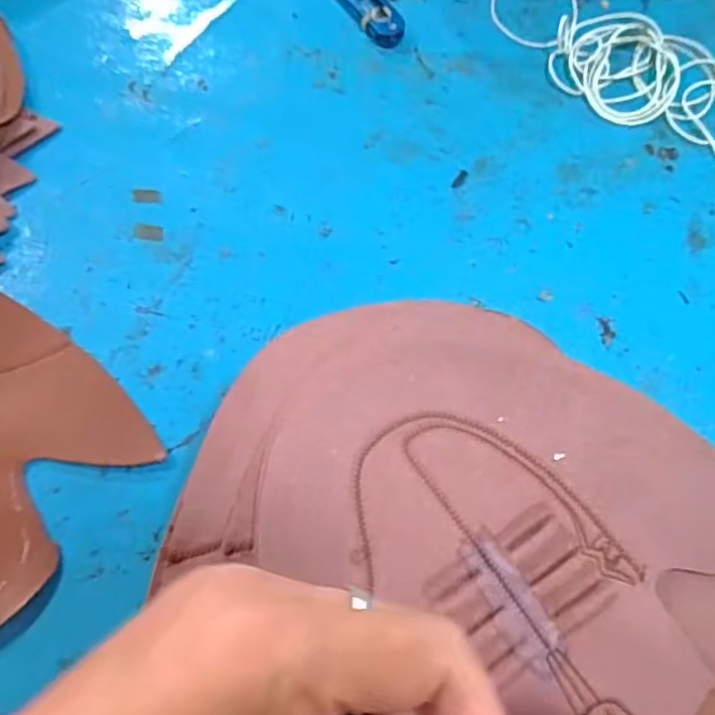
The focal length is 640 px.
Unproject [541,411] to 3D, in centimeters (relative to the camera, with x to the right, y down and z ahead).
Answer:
(6.8, 2.0, 23.5)

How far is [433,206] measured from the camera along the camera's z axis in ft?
1.075

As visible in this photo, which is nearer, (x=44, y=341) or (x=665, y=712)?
(x=665, y=712)

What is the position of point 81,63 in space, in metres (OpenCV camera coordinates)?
(-0.150, -0.160, 0.349)

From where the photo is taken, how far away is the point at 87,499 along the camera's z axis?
0.916 ft

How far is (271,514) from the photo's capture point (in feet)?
0.722

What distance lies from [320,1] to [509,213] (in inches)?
6.72

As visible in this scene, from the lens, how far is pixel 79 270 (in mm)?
313

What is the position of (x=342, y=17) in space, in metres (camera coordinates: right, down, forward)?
(-0.008, -0.195, 0.363)

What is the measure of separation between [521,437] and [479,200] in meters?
0.147

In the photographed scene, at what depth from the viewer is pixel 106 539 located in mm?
274

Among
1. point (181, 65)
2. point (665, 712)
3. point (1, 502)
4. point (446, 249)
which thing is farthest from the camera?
point (181, 65)

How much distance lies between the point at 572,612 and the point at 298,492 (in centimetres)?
10.1

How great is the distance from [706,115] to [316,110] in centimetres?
21.5

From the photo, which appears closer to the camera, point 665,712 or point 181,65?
point 665,712

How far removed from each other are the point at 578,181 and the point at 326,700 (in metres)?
0.289

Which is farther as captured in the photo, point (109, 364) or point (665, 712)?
point (109, 364)

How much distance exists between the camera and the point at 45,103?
339 millimetres

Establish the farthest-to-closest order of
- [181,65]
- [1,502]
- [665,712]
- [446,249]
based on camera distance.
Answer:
[181,65]
[446,249]
[1,502]
[665,712]

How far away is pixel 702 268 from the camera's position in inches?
12.55

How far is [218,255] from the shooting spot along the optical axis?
31.7cm

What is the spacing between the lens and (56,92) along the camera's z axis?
343mm

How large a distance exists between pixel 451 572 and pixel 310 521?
0.051 meters
